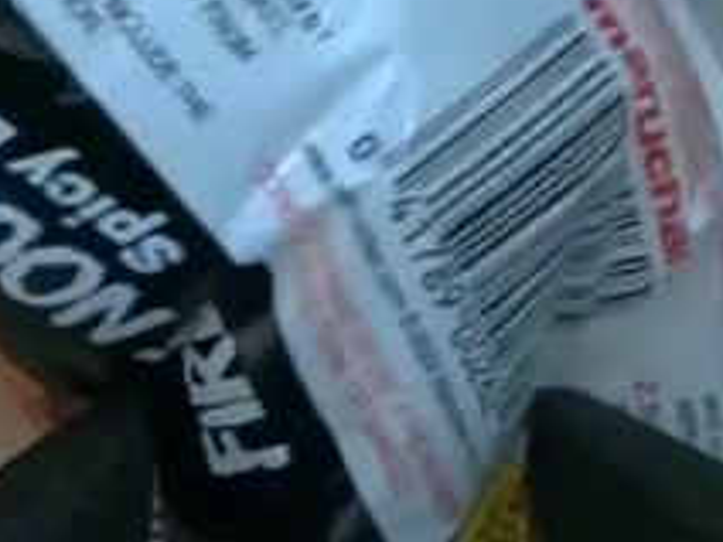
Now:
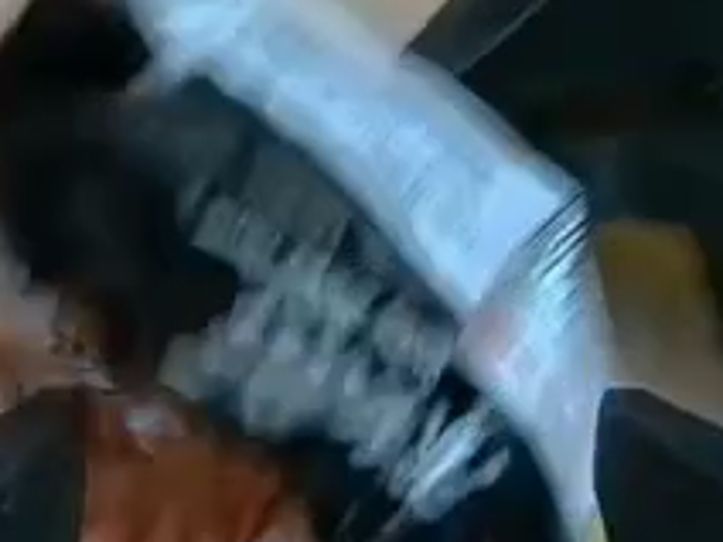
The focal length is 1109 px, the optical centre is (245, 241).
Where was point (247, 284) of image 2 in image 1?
moved
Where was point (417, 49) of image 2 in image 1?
out of view
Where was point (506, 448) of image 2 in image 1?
moved
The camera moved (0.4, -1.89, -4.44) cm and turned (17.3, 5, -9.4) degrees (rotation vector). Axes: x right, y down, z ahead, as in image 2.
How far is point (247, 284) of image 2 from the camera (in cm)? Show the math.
Same point in image 1: it moved, so can't triangulate
Estimated depth ≈ 12.0 cm
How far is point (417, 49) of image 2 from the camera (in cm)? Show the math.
Same point in image 1: out of view, so can't triangulate
Estimated depth ≈ 18.6 cm
